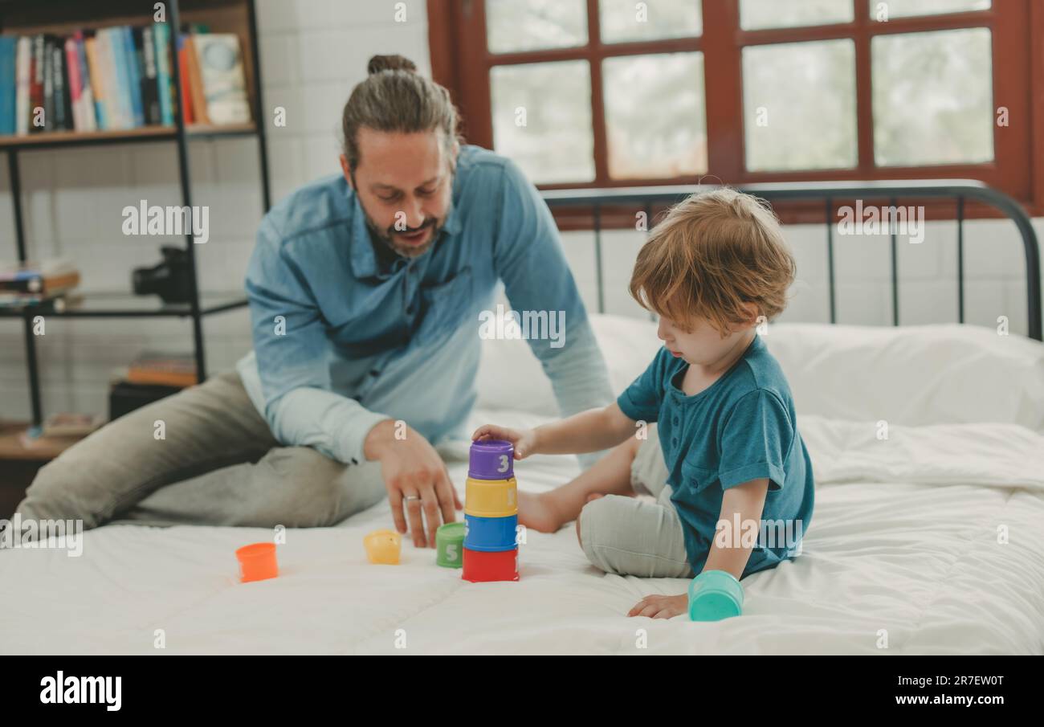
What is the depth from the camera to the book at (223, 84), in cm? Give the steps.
Edges: (213, 33), (226, 124)
Physical size parallel to the image plane ≈ 23.3 cm
Size in the image = √((226 − 213)² + (124 − 33)²) = 92 px
Focal length ≈ 1090 px
Distance from the camera = focal length × physical size / size in the image = 1090 × 23.3 / 92 = 276.1 cm
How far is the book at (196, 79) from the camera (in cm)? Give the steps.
Edges: (184, 36), (200, 124)
Physical size parallel to the image plane ≈ 22.0 cm
Size in the image = √((200 − 184)² + (124 − 36)²) = 89 px
Distance from the camera = focal length × physical size / size in the image = 1090 × 22.0 / 89 = 269.4 cm
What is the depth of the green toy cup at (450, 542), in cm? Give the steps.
Edges: (454, 522), (449, 568)
Physical size parallel to the image plane ≈ 6.2 cm
Size in the image = √((454 − 449)² + (568 − 522)²) = 46 px
Distance from the camera = focal length × physical size / size in the image = 1090 × 6.2 / 46 = 146.9 cm
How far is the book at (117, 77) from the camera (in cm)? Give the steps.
Edges: (110, 27), (123, 129)
Physical size parallel to the image plane ≈ 25.1 cm
Size in the image = √((123 − 110)² + (129 − 27)²) = 103 px
Distance from the camera = focal length × physical size / size in the image = 1090 × 25.1 / 103 = 265.6 cm
